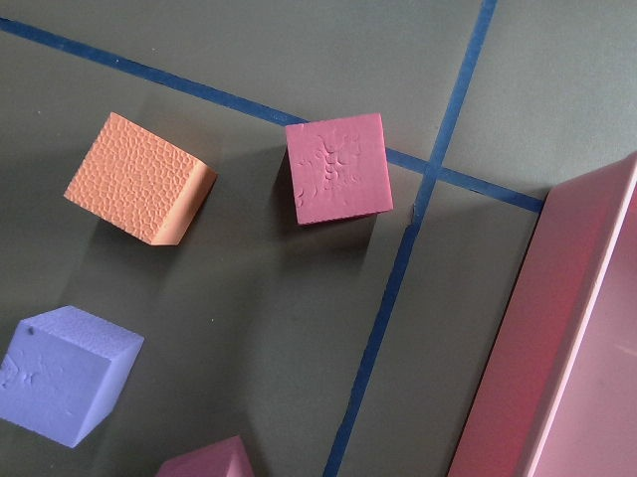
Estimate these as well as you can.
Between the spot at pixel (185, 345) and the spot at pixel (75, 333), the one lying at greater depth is the spot at pixel (185, 345).
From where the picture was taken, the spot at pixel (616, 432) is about 34.6 cm away.
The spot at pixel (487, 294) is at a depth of 34.5 cm.
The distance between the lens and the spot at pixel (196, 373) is 33.8 cm.
